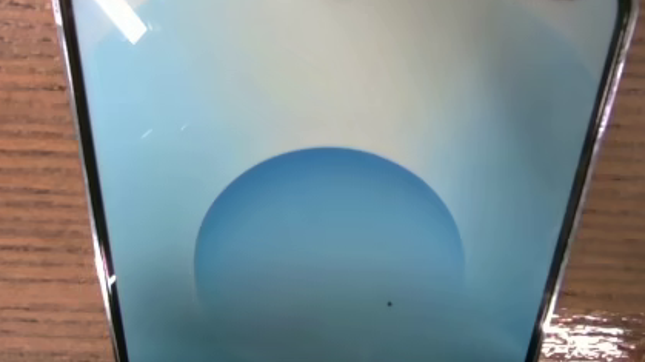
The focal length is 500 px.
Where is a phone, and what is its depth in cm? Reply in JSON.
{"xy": [344, 96], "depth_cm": 6.4}
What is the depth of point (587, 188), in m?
0.08
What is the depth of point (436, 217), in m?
0.07
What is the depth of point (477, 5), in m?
0.06
